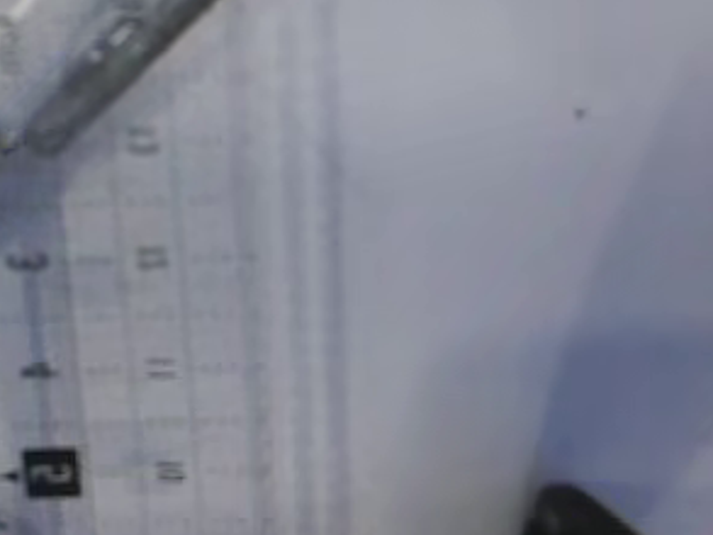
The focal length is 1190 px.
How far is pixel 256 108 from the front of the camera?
10.7 cm

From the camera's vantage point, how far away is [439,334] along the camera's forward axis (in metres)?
0.115

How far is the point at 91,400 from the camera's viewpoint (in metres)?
0.107

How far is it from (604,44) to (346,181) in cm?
2.5

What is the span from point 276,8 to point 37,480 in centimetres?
4.8

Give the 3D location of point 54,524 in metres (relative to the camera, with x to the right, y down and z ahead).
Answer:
(-0.028, 0.024, 0.110)

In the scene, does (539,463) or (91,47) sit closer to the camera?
(91,47)

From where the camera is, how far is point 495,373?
11.7 cm

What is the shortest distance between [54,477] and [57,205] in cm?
2.6

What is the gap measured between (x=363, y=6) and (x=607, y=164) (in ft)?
0.086

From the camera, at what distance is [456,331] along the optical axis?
0.378 feet

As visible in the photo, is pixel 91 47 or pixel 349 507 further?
pixel 349 507

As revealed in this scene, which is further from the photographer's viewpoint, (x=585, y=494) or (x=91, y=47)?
(x=585, y=494)

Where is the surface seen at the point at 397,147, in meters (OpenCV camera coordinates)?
(0.004, -0.011, 0.109)

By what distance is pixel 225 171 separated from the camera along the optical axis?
108 millimetres

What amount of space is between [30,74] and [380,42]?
31 millimetres

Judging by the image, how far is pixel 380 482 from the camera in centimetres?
12.0

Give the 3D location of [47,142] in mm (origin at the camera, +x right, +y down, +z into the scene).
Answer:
(-27, -11, 101)

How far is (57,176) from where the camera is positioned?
10.3 cm

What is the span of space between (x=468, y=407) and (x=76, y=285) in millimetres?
40

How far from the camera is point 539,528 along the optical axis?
113mm
